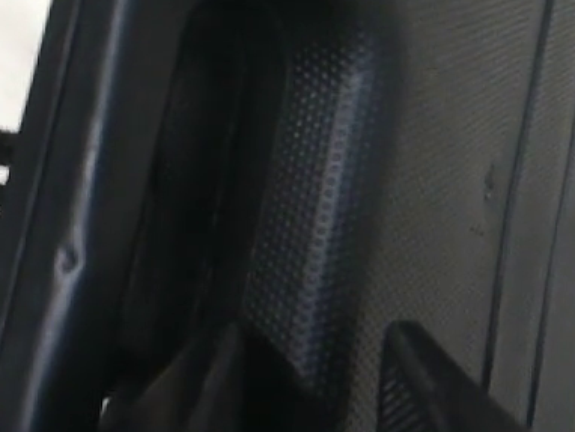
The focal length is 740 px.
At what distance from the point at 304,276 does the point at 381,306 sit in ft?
0.061

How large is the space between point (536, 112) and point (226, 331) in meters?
0.110

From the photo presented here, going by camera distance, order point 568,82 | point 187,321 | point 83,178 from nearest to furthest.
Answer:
1. point 83,178
2. point 187,321
3. point 568,82

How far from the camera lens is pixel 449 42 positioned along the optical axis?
14.0 centimetres

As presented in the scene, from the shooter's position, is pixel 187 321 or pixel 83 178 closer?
pixel 83 178

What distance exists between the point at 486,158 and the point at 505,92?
17 millimetres

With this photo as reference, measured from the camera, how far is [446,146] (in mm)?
142

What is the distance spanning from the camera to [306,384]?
0.114 metres

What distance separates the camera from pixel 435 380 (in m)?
0.096

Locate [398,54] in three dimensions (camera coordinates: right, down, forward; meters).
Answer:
(0.018, -0.027, 0.123)

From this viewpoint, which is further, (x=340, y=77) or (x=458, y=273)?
(x=458, y=273)

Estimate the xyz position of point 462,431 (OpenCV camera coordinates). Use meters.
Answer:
(0.020, 0.024, 0.083)

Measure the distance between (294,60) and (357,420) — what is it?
59 millimetres

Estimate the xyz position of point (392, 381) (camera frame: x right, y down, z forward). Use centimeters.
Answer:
(1.5, 2.4, 10.7)

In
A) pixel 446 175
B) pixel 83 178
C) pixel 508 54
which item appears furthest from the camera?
pixel 508 54

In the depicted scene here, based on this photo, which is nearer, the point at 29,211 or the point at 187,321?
the point at 29,211

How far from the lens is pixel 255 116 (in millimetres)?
122

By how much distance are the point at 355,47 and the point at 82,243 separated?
5.2 cm

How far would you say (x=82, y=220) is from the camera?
0.323 ft

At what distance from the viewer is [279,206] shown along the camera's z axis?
0.387 ft

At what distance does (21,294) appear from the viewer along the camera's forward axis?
0.328 feet

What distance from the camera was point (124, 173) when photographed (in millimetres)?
103

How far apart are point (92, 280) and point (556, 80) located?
14.1 centimetres
